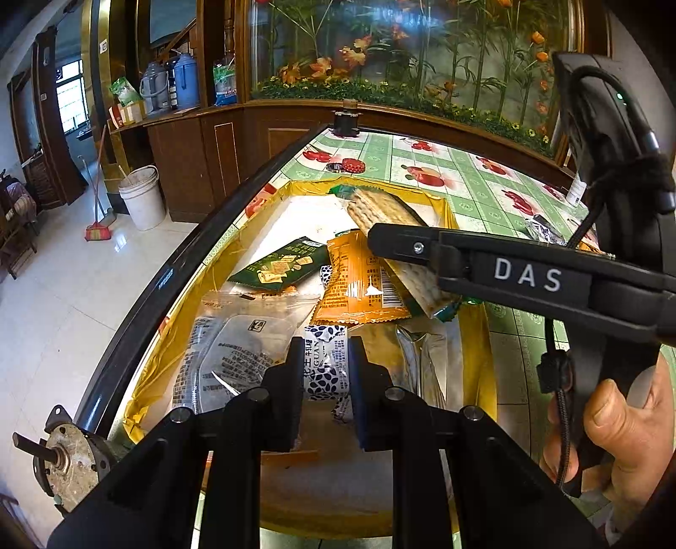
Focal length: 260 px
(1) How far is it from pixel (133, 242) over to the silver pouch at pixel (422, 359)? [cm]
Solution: The distance is about 190.6cm.
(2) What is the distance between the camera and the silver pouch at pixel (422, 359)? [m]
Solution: I'd estimate 0.149m.
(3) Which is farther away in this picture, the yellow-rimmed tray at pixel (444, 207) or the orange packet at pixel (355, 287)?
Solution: The yellow-rimmed tray lies farther out.
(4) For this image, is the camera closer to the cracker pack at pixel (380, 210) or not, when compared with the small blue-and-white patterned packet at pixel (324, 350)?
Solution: Nope
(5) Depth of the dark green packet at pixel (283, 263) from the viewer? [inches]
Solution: Roughly 8.3in.
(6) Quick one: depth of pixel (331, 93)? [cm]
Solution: It's 106.5cm away.
